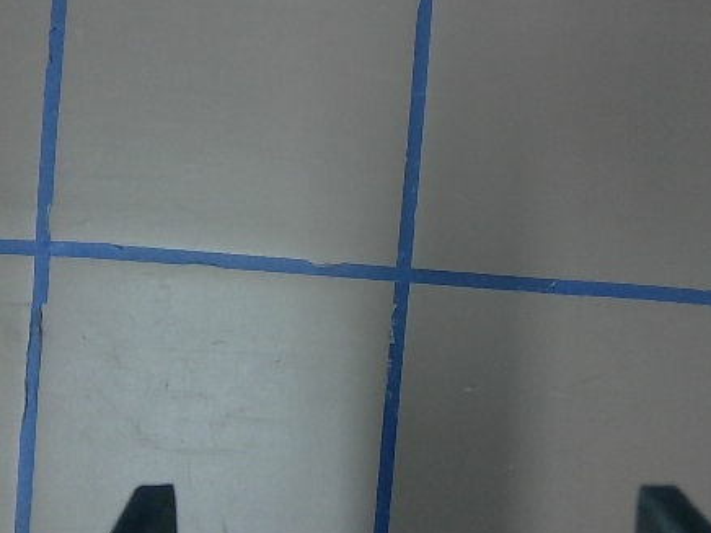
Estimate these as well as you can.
Q1. What's the camera's distance to point x=463, y=154?
(1) 253 millimetres (2) 127 millimetres (3) 506 millimetres
A1. 3

Q2. What's the distance from my viewpoint to point x=609, y=18?
(1) 291 millimetres (2) 168 millimetres (3) 503 millimetres
A2. 3

Q3. Find the distance between point x=628, y=131 and the camera.
(1) 509 millimetres (2) 60 millimetres (3) 122 millimetres (4) 250 millimetres
A3. 1

